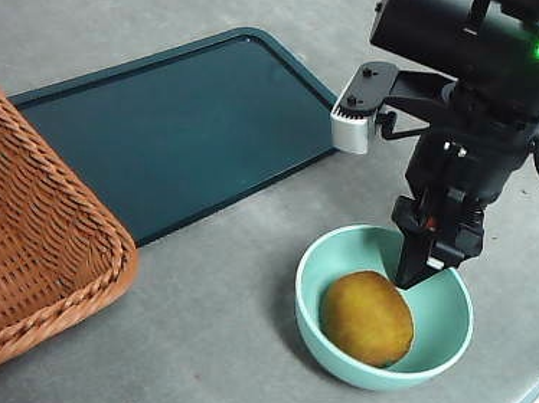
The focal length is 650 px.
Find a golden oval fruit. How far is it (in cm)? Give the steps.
Position in the image: (368, 317)
Opposite edges: (332, 282), (404, 355)
Span in pixels = sqrt((404 - 332)^2 + (355 - 282)^2) = 103 px
True span ≈ 6.9 cm
Distance = focal length * true span / span in pixels = 650 * 6.9 / 103 = 43.5 cm
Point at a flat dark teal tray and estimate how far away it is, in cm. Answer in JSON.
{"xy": [183, 121], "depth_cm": 54.0}
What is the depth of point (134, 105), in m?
0.535
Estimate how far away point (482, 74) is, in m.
0.345
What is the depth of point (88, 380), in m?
0.397
